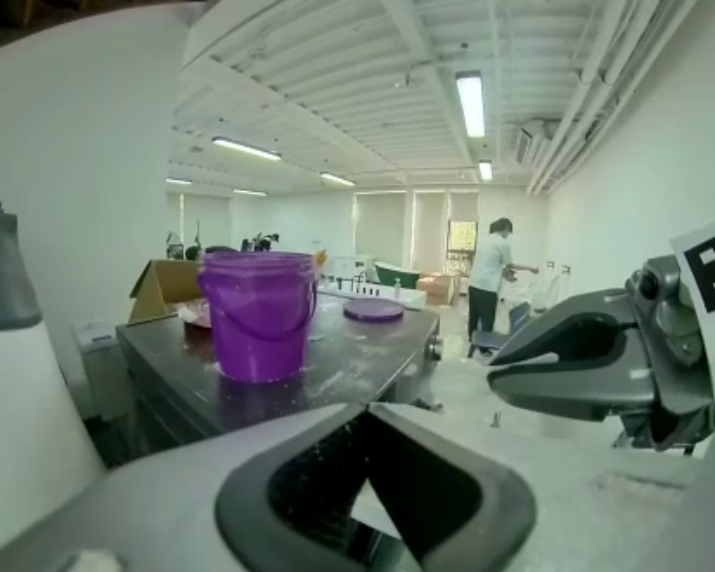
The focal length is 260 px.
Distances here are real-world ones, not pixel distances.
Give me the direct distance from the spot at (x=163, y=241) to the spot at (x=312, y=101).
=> 2.35 m
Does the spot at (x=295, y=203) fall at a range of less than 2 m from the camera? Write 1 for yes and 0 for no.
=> 0
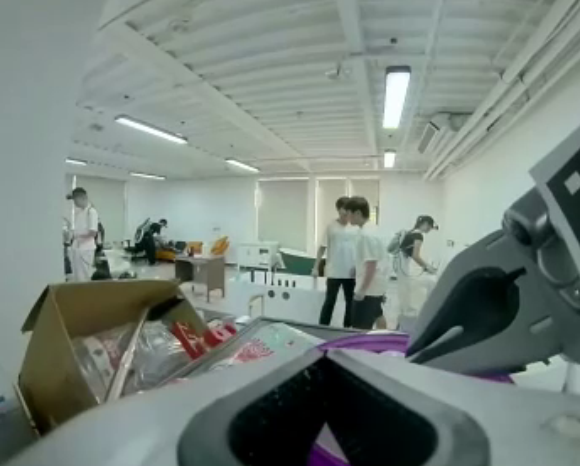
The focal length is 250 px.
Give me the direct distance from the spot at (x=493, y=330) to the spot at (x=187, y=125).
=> 4.28 m
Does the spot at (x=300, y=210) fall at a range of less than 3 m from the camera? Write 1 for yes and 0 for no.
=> 0
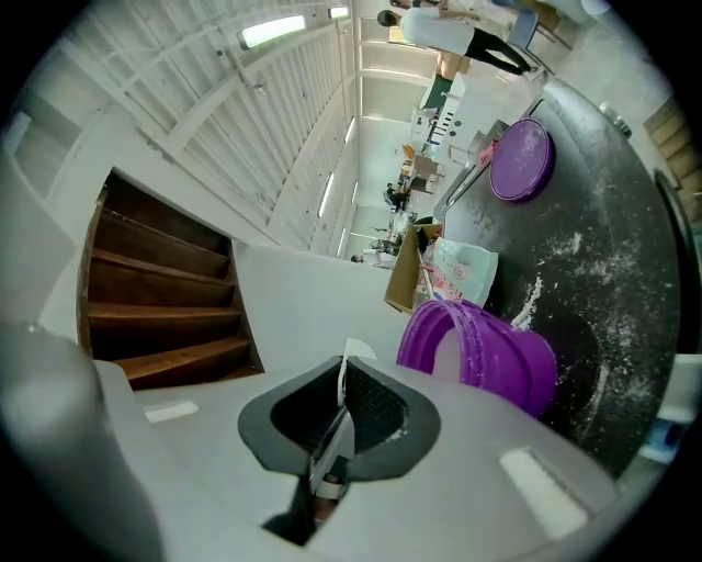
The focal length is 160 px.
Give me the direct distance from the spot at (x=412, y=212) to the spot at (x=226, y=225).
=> 4.95 m
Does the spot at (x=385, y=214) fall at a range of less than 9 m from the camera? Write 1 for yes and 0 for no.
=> 1
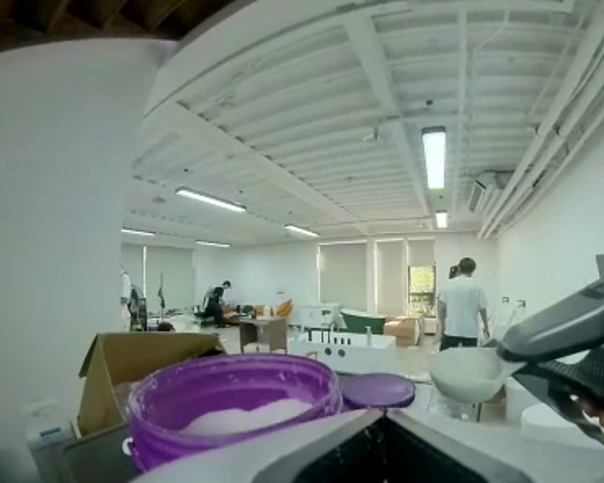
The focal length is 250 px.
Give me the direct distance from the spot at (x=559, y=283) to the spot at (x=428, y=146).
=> 2.01 m
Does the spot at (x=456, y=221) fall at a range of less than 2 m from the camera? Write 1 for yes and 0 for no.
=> 0
